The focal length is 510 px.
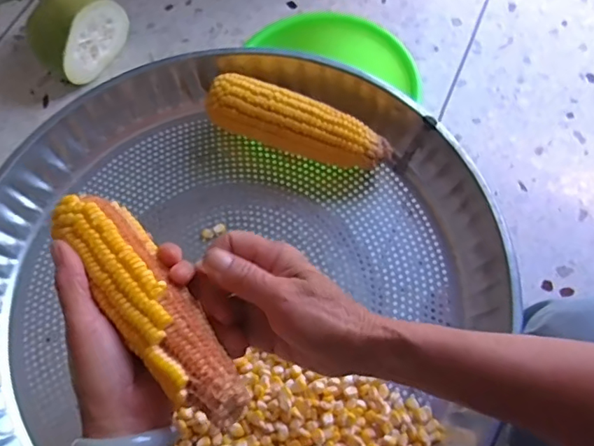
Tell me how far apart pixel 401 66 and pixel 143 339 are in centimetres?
75.5

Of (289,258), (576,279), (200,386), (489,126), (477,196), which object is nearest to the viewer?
(200,386)

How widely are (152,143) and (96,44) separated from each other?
549 mm

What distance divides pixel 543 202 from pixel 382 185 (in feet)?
1.647

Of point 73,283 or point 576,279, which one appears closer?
point 73,283

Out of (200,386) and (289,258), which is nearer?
(200,386)

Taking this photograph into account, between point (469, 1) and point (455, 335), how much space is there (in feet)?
3.288

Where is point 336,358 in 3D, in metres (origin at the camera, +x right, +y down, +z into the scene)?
(0.025, 0.086, 0.321)

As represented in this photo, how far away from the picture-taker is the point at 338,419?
1.412 feet

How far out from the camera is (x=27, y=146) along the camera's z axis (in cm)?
51.4

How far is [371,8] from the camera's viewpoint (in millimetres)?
1107

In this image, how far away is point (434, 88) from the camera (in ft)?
3.344

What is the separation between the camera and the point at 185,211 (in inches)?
21.14

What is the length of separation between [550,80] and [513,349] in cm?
87.3

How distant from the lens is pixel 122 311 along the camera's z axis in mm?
309

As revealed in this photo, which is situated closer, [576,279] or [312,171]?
[312,171]

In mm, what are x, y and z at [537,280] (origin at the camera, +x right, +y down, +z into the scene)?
(397, 95, 847)

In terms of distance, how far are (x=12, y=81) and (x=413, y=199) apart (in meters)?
0.912

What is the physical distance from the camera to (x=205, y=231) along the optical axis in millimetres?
524

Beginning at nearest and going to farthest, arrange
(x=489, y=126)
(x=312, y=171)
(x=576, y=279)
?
(x=312, y=171), (x=576, y=279), (x=489, y=126)

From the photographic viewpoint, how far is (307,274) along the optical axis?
1.055ft

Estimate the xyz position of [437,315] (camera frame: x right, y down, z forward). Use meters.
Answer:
(0.133, 0.087, 0.483)

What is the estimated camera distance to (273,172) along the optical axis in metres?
0.553
